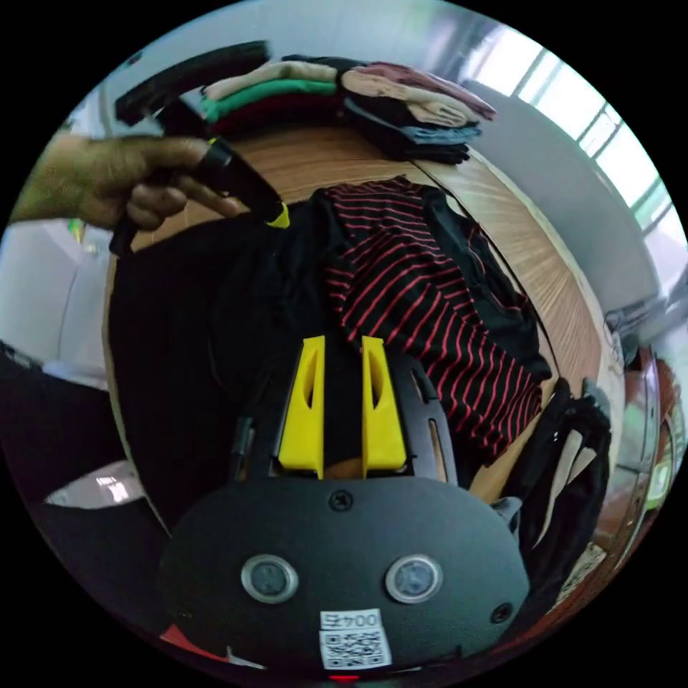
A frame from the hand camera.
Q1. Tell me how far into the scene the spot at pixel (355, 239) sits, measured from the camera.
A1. around 21.4 cm

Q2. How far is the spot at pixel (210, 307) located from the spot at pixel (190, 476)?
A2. around 16.0 cm

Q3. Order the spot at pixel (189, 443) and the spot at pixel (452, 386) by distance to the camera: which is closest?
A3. the spot at pixel (189, 443)

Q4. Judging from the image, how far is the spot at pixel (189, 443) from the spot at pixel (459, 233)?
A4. around 43.1 cm

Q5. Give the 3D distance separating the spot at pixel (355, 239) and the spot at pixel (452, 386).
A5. around 19.4 cm

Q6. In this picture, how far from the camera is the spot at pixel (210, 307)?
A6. around 16.6 cm

